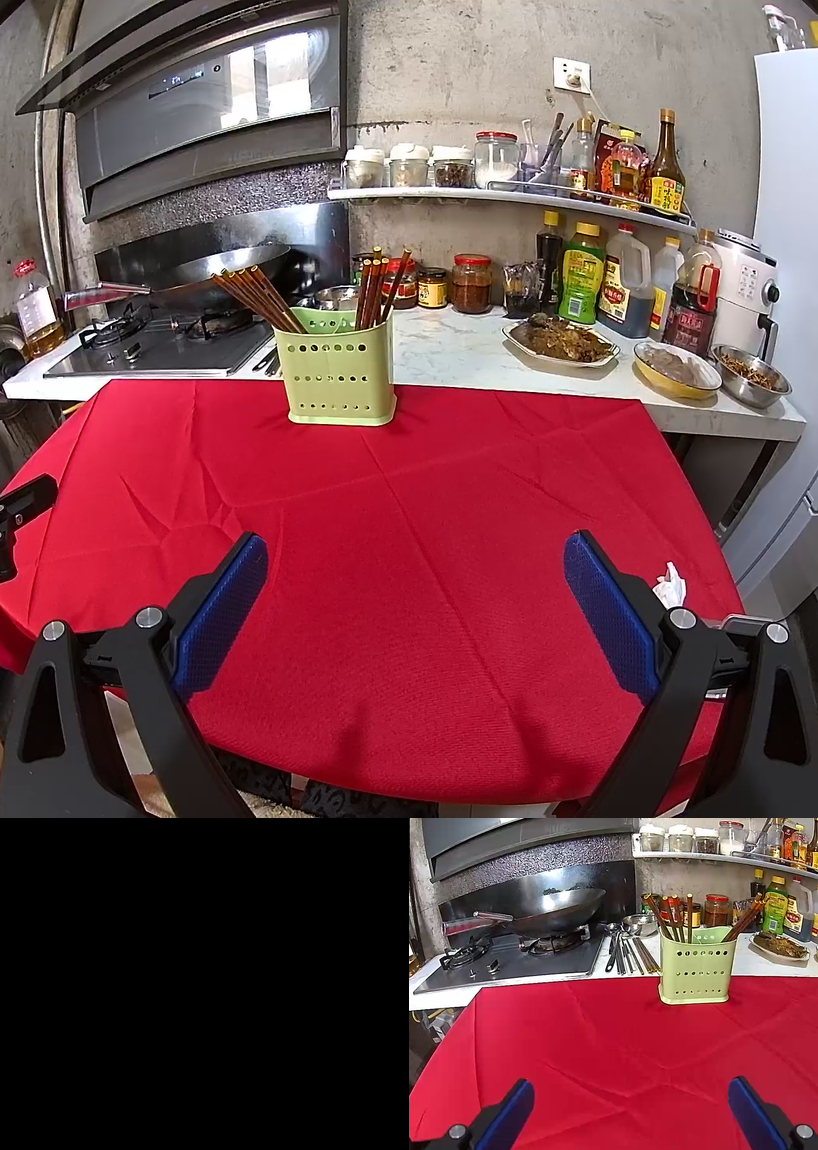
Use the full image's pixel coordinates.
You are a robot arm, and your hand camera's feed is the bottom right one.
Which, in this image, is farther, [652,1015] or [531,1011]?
[531,1011]

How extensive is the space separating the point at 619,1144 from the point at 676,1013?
26.5 cm

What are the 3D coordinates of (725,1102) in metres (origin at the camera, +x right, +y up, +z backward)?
(0.148, -0.153, -0.266)

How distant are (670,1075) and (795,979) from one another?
1.505ft

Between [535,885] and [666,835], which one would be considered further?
[535,885]

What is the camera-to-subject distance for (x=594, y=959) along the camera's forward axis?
66.4 centimetres

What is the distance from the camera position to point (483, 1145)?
5.9cm

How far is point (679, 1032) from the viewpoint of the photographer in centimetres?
39.3

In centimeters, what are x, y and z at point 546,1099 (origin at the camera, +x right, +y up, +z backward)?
(-9.8, -15.9, -30.1)

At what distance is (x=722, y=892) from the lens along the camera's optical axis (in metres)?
0.84

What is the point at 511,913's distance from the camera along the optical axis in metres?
0.79

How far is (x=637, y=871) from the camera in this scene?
839 millimetres

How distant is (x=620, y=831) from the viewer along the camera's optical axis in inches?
28.75

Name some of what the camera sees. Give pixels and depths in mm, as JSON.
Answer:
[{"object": "holder", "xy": [695, 970], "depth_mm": 424}]

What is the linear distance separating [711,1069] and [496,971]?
25.10 inches

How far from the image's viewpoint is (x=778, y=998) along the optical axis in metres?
0.45

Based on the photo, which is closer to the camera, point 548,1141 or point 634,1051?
point 548,1141
